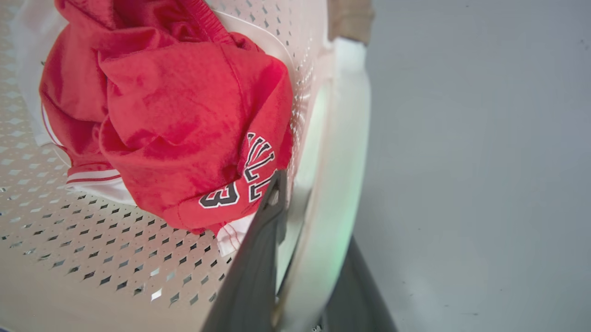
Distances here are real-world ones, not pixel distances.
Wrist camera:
Point (x=63, y=53) and point (x=213, y=126) sit about 6.2 in from each other.
Seen from the camera, point (x=232, y=172) lies at a depth of 7.8 in.
Relative to the camera, point (x=95, y=156) sits at a depth of 8.9 in.
